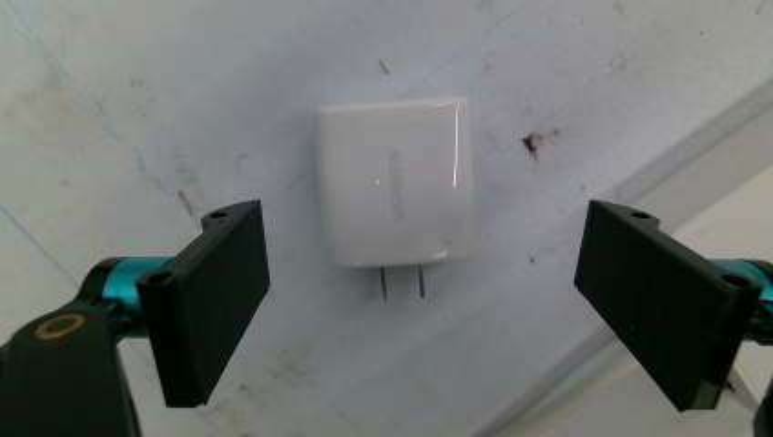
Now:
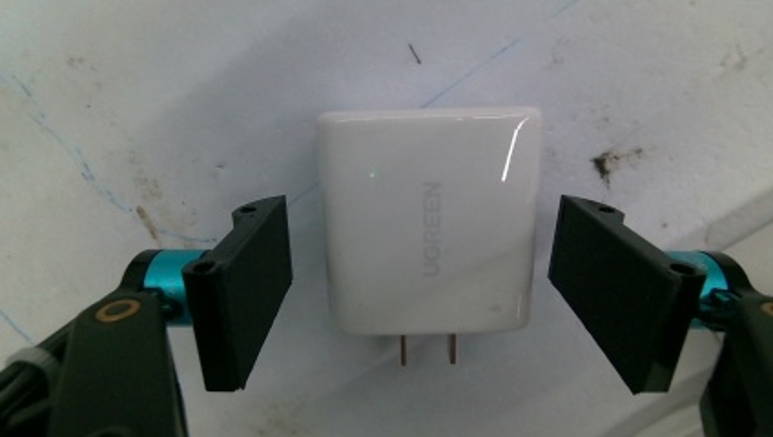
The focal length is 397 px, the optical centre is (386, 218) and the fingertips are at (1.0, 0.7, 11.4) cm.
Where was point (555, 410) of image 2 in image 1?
[511, 345]
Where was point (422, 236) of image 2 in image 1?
[389, 191]
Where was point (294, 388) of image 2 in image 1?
[301, 334]
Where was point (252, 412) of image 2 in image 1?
[267, 357]
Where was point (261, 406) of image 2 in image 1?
[275, 352]
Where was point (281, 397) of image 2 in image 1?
[291, 342]
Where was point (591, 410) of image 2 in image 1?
[542, 344]
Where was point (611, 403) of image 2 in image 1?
[556, 338]
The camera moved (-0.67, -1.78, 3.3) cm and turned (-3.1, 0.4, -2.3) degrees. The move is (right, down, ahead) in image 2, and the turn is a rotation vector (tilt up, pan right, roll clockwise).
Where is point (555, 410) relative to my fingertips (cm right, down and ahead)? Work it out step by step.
Same point in image 1: (511, 345)
Lens distortion: small
With the camera's turn undone = (511, 345) rotated by (3.1, -0.4, 2.3) degrees = (501, 326)
Parallax in y = 326 - 410 = -84 px
Pixels from centre = 326 - 218 = 108 px
Depth = (focal length × move down - pixels from centre × move ahead) / parallax = (397 × (-1.78) - 108 × 3.3) / (-84) = (-706.66 - 356.4) / (-84) = -1063.06 / (-84) = 12.7 cm
Right of the camera = (x - centre x) × depth / focal length = (555 - 386) × 12.7 / 397 = 5.4 cm
Down from the camera = (y - centre y) × depth / focal length = (410 - 218) × 12.7 / 397 = 6.1 cm
From the fingertips = (right, down, depth) - fingertips = (5.4, 6.1, 12.7) - (1.0, 0.7, 11.4) = (4.4, 5.4, 1.3) cm
Between the fingers? no
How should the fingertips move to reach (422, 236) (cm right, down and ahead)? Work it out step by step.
Same point in image 1: (389, 191)
Lens distortion: small
With the camera's turn undone = (389, 191) rotated by (3.1, -0.4, 2.3) degrees = (388, 169)
Parallax in y = 169 - 236 = -67 px
Pixels from centre = 169 - 218 = -49 px
Depth = (focal length × move down - pixels from centre × move ahead) / parallax = (397 × (-1.78) - (-49) × 3.3) / (-67) = (-706.66 - (-161.7)) / (-67) = -544.96 / (-67) = 8.1 cm
Right of the camera = (x - centre x) × depth / focal length = (422 - 386) × 8.1 / 397 = 0.7 cm
Down from the camera = (y - centre y) × depth / focal length = (236 - 218) × 8.1 / 397 = 0.4 cm
From the fingertips = (right, down, depth) - fingertips = (0.7, 0.4, 8.1) - (1.0, 0.7, 11.4) = (-0.3, -0.3, -3.3) cm
Between the fingers? maybe
